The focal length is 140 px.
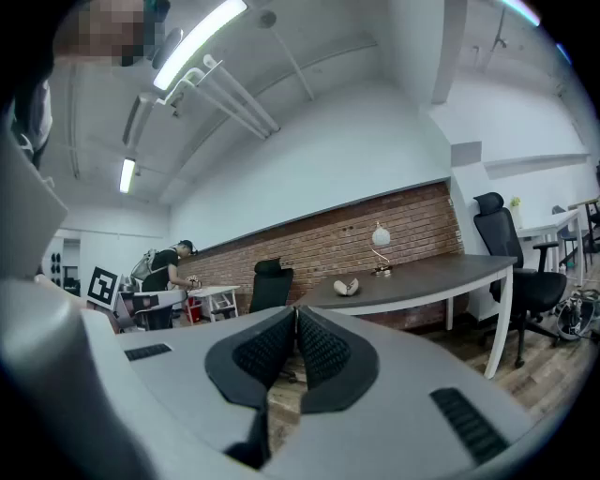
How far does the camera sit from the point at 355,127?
50.85 inches

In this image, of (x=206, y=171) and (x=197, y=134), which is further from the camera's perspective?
(x=206, y=171)

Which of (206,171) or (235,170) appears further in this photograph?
(206,171)

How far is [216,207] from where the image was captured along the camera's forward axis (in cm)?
222.0

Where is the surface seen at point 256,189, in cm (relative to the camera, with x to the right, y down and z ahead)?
(-58.7, -64.4, 182.1)

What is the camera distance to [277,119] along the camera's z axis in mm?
1798

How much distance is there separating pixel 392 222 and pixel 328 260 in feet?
2.440

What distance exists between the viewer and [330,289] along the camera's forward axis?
0.905 metres

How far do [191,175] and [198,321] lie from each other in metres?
3.243

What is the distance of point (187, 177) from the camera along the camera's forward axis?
8.782 ft

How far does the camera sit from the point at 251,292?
6.179ft

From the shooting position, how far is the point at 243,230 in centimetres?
186.6

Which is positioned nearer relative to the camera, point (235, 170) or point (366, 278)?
point (366, 278)

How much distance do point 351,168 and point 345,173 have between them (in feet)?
0.275

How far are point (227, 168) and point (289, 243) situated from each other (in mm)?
1799

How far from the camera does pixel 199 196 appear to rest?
2.573 metres

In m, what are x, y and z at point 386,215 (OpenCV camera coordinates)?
(0.852, -0.216, 1.248)
